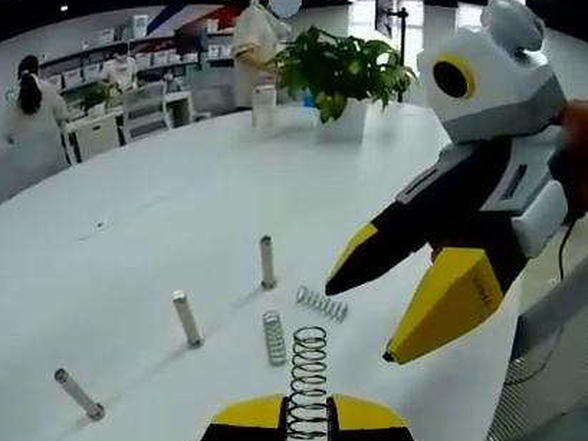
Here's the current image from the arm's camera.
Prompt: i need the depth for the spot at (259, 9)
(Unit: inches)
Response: 54.9in, roughly.

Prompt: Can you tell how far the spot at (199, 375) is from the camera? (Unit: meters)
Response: The camera is 0.219m from the spot at (199, 375).

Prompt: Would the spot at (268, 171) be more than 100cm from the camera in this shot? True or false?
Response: false

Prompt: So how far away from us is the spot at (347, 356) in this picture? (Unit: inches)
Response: The depth is 9.2in.

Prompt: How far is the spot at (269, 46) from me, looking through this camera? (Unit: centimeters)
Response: The depth is 144.4cm.

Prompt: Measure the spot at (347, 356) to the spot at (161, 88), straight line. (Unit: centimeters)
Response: Best guess: 316.8cm.

